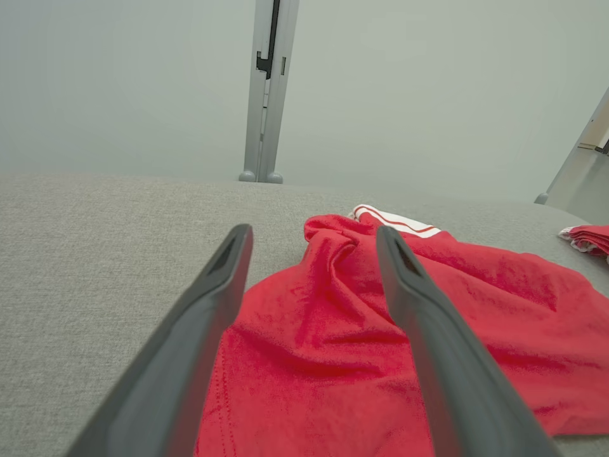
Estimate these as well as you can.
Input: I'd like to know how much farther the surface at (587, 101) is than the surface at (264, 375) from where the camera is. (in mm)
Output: 688
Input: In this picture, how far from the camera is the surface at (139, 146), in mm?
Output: 650
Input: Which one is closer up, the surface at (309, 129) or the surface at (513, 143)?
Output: surface at (309, 129)
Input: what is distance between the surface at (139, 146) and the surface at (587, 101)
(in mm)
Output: 1235
